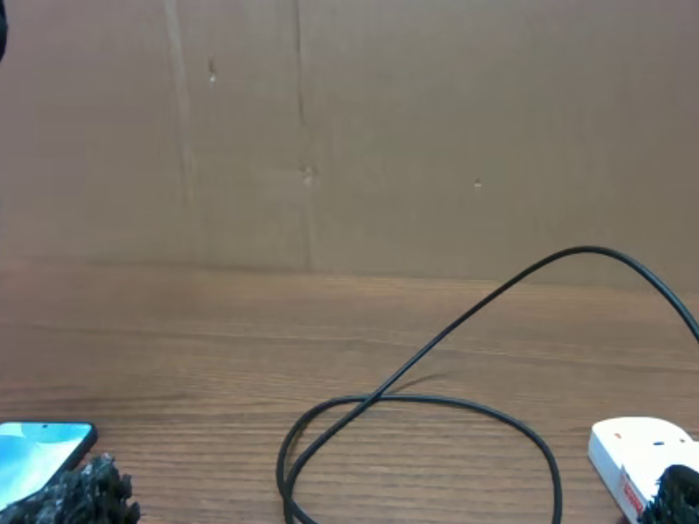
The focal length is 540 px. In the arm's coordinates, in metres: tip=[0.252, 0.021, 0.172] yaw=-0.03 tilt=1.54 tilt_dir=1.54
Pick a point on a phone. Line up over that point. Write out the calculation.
Phone: pixel (18, 455)
Spot straight below the gripper: below the image
Gap right in the image ≈ -0.251 m
Gap up in the image ≈ 0.196 m
Image right, in the arm's axes = (cos(yaw), sin(yaw)) = (cos(-0.03), sin(-0.03)) = (1.000, -0.030)
Image up, in the arm's axes = (-sin(yaw), cos(yaw)) = (0.030, 1.000)
Move = gap right * image right + gap up * image up = -0.251 * (1.000, -0.030) + 0.196 * (0.030, 1.000) = (-0.245, 0.204) m
Target = tip + move = (0.252, 0.021) + (-0.245, 0.204) = (0.007, 0.225) m
Distance to move = sqrt((-0.245)^2 + 0.204^2) = 0.319 m
Lined up to begin with (within 0.02 m)? 0.319 >= 0.02, so no
